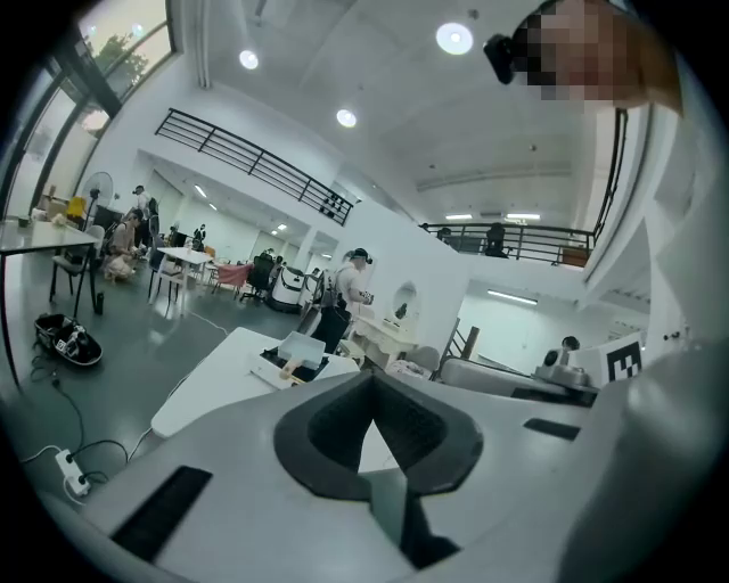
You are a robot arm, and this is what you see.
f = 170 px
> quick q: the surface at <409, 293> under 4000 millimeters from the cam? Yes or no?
yes
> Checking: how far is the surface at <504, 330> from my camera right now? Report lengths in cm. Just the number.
323.4
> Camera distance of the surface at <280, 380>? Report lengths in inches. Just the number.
19.6
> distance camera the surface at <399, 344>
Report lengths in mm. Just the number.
2117
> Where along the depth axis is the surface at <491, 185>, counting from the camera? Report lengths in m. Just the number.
4.064
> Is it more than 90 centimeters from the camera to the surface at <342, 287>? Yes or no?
yes
